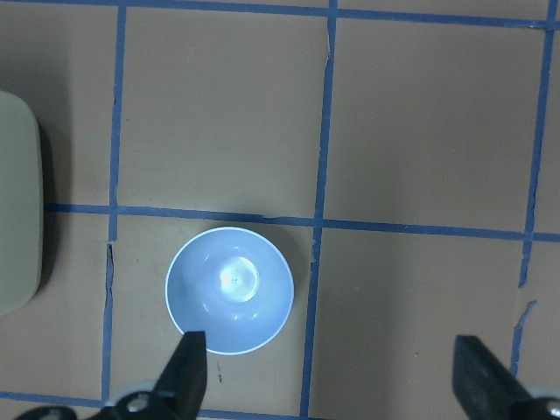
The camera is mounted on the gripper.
how far away is pixel <353, 79> from the blue bowl seen at <229, 291>
Answer:
approx. 11.2 inches
Would the blue bowl seen at <229, 291> be more than 28 inches from the camera in this shot?
Answer:
no
how far between pixel <72, 71> and pixel <318, 43>
Answer:
approx. 11.3 inches
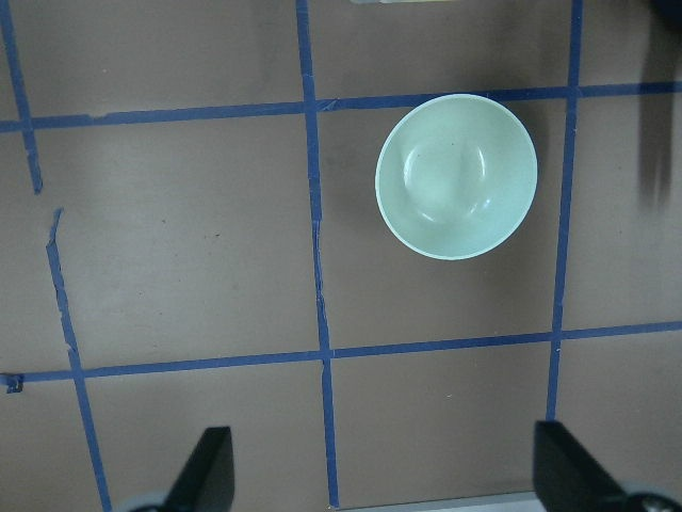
how far away is pixel <372, 66> from the green bowl seen at <457, 176>
Answer:
approx. 4.9 inches
Would the green bowl seen at <457, 176> be more than 30 inches from the camera in this shot?
Answer:
no
how far between pixel <595, 212> and pixel <60, 328>
Answer:
approx. 20.8 inches
